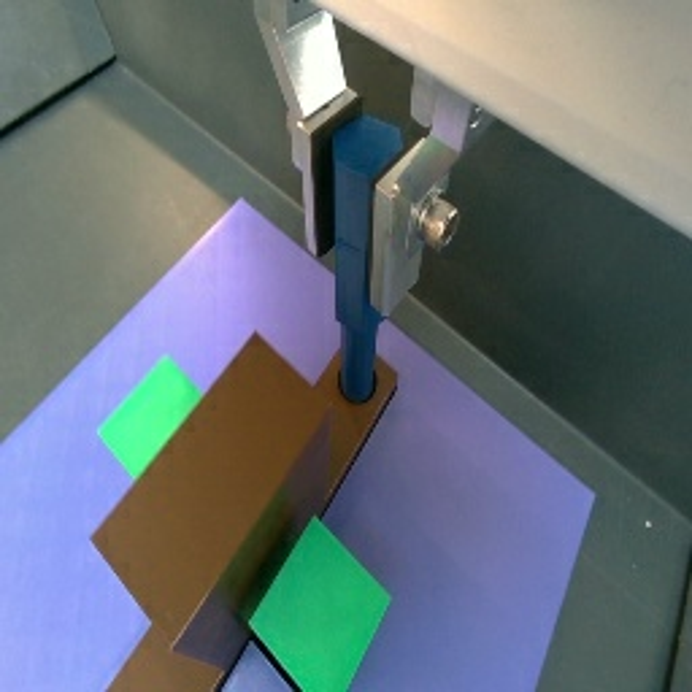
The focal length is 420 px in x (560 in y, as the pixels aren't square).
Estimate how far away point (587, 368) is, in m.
0.254
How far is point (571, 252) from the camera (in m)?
0.236
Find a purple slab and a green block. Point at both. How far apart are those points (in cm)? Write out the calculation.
Purple slab: pixel (474, 531), depth: about 18.8 cm
Green block: pixel (323, 609), depth: about 12.2 cm
Difference in the image plane: about 6.6 cm
Depth difference = 18.8 - 12.2 = 6.6 cm
Straight-line distance = sqrt(difference in the image plane^2 + depth difference^2) = sqrt(6.6^2 + 6.6^2) = 9.3 cm
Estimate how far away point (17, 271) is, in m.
0.296
